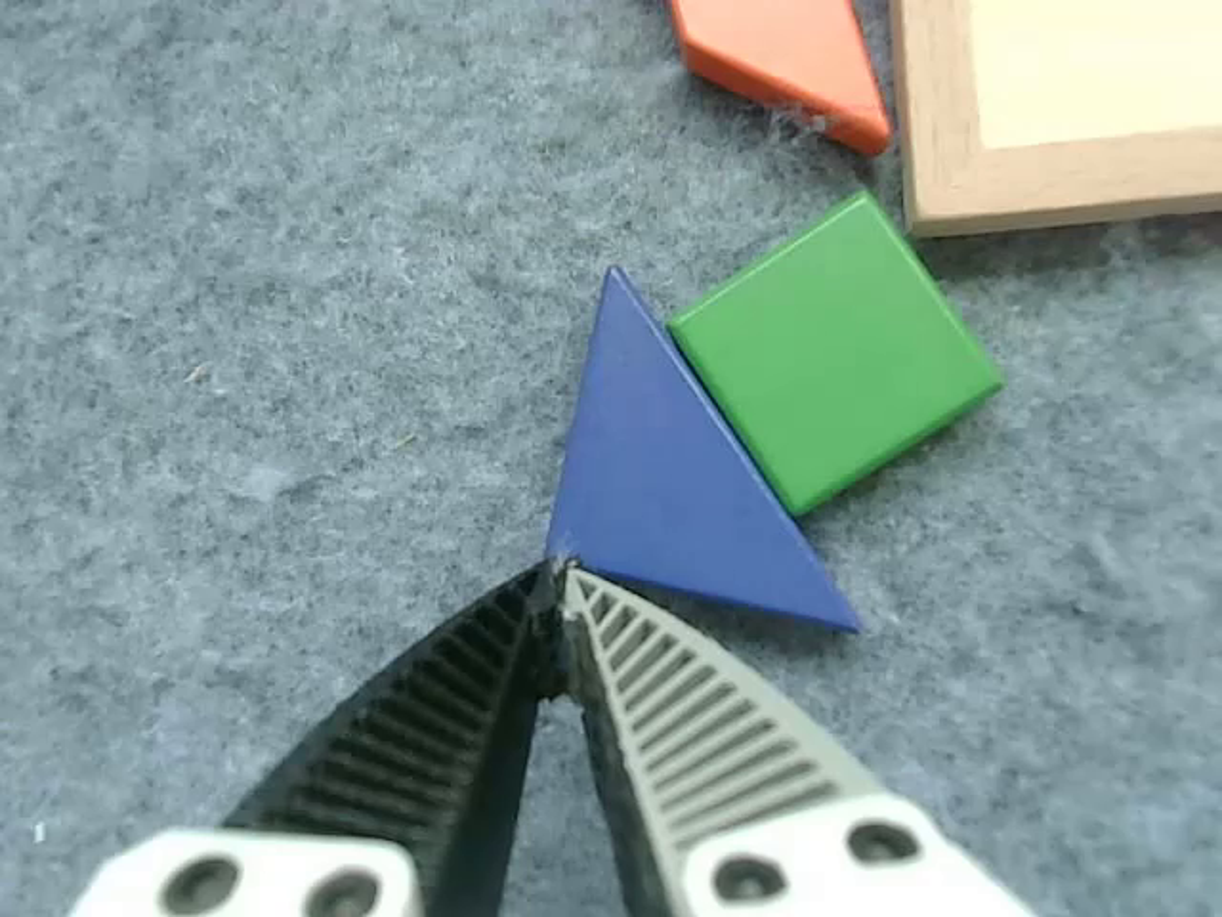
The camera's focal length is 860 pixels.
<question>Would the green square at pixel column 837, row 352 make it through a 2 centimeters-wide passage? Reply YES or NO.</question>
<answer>NO</answer>
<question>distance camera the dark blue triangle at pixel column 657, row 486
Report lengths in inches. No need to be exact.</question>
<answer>5 inches</answer>
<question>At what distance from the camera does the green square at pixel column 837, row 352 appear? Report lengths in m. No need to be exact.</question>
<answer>0.12 meters</answer>
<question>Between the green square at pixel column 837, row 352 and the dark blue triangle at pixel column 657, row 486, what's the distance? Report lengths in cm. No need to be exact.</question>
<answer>3 centimeters</answer>
